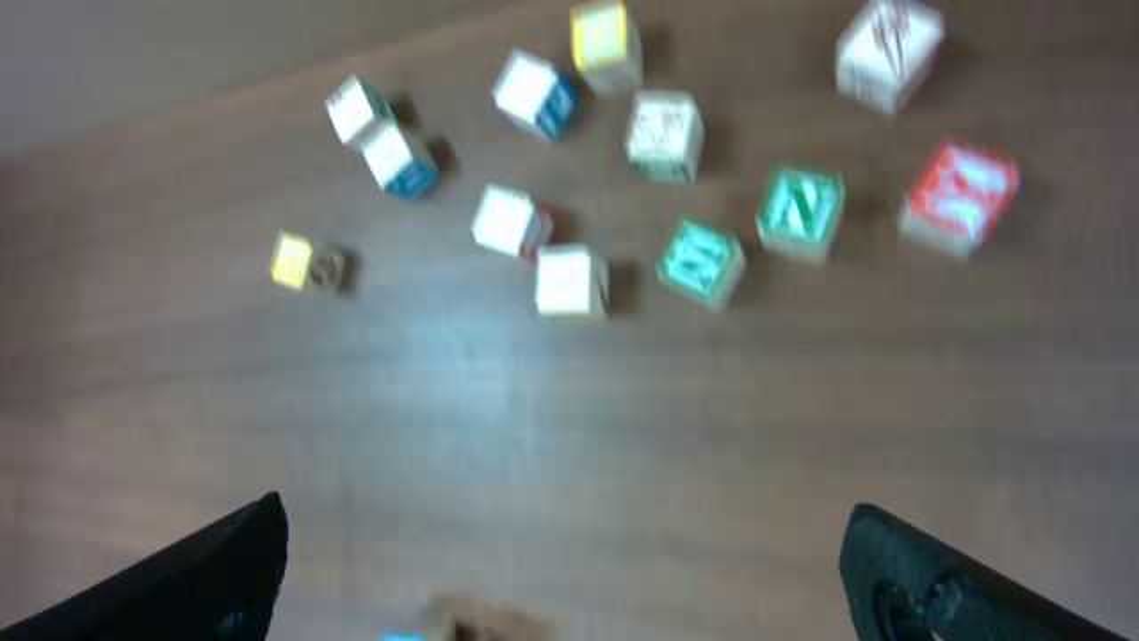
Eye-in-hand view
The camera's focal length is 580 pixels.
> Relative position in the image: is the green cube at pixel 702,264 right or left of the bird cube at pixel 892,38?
Left
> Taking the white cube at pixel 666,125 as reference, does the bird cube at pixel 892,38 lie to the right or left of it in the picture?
Right
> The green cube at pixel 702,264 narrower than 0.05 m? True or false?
True
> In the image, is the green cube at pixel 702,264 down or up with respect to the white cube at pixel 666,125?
Down
